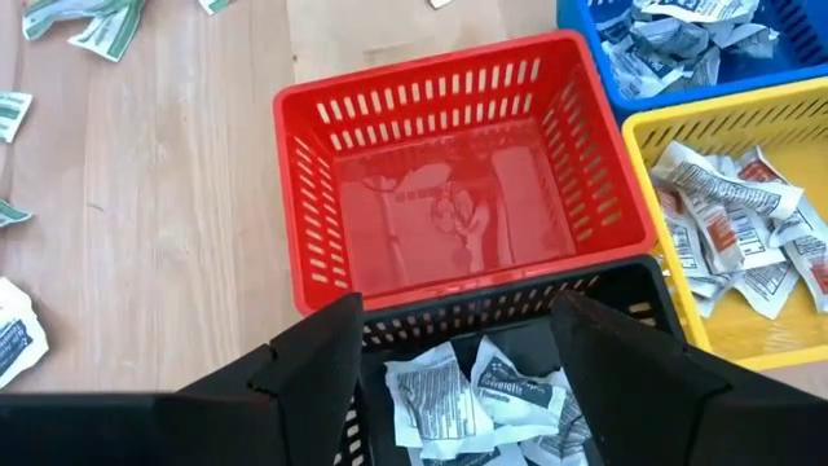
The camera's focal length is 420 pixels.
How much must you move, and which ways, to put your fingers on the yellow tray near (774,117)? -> The move is 6.4 inches right, 1.5 inches up and 4.4 inches forward.
